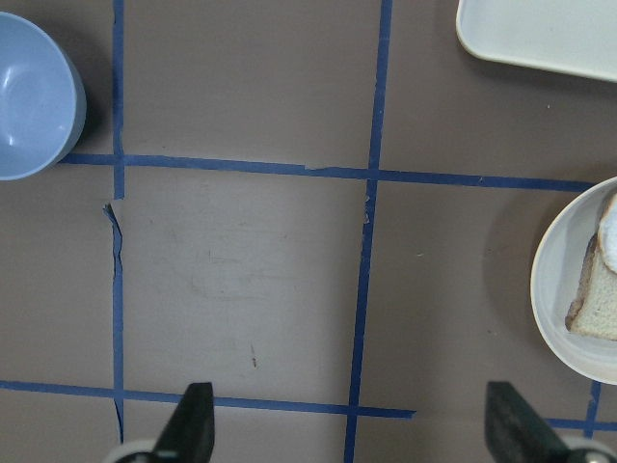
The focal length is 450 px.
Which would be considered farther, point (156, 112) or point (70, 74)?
point (156, 112)

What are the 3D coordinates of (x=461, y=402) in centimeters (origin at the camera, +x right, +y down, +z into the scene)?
(15.2, 17.1, 45.1)

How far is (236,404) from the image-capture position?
457 millimetres

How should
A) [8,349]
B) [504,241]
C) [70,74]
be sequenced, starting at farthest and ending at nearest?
[8,349], [504,241], [70,74]

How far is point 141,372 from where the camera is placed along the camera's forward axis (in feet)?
1.49

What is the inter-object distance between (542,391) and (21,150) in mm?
549

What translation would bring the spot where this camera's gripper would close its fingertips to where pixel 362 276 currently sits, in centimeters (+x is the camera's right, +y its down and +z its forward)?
(3.8, -1.6, 27.4)

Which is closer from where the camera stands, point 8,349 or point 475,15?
point 475,15

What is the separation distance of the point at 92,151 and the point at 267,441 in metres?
0.34

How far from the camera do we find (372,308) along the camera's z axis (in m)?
0.44

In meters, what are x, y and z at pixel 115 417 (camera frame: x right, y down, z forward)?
(-0.203, 0.190, 0.462)

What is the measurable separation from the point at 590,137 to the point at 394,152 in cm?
17.9

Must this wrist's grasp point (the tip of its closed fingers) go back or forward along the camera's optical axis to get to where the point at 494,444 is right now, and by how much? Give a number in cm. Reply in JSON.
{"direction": "back", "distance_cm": 2.1}

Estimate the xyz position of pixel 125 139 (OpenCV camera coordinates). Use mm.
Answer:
(-174, -88, 419)

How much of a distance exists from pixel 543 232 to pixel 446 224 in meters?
0.09

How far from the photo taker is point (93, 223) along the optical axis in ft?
1.42

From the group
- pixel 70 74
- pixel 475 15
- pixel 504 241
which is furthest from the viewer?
pixel 504 241

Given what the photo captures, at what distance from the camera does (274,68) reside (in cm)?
40.7

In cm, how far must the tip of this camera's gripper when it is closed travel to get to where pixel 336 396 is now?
31.2

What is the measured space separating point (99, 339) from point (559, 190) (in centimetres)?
46.9

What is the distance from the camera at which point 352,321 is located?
0.44 m

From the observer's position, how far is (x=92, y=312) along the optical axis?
1.460 feet

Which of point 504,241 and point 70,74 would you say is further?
point 504,241

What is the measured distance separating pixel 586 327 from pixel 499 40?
10.82 inches

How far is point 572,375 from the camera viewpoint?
0.44 meters

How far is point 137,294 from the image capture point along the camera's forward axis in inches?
17.38

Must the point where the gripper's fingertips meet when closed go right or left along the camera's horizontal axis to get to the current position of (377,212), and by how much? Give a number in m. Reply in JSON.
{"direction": "right", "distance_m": 0.050}
